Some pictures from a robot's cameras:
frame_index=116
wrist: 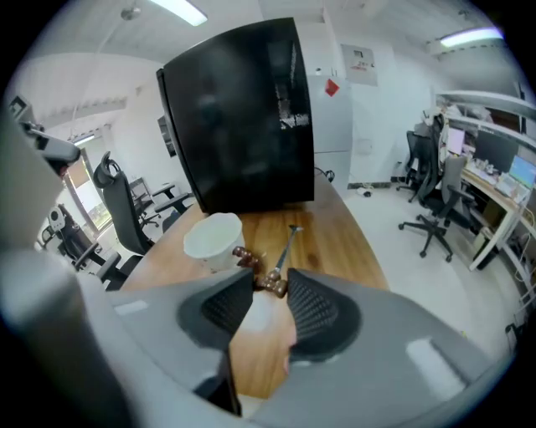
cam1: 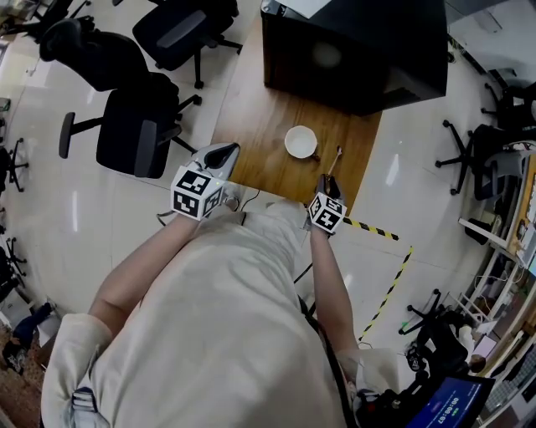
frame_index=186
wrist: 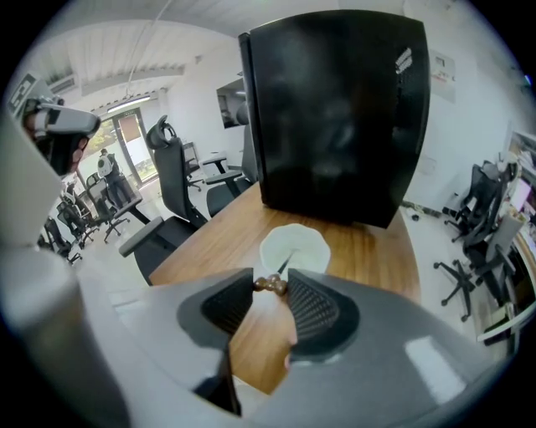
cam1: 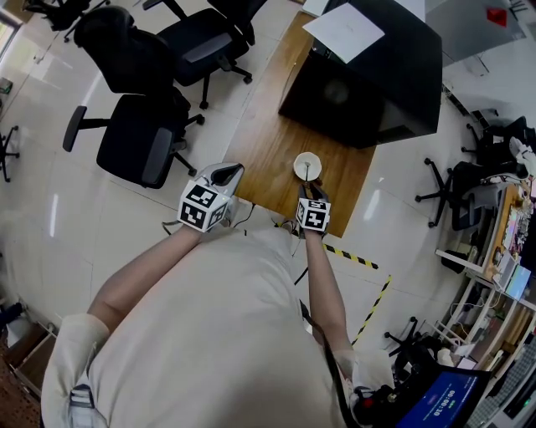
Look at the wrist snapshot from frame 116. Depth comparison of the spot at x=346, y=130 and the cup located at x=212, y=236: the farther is the spot at x=346, y=130.
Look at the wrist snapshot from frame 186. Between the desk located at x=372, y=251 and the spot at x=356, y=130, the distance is twenty-seven centimetres.
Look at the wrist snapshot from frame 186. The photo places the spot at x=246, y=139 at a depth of one hundred ten centimetres.
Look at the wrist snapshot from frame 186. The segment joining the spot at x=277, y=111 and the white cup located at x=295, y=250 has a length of twenty-eight centimetres.
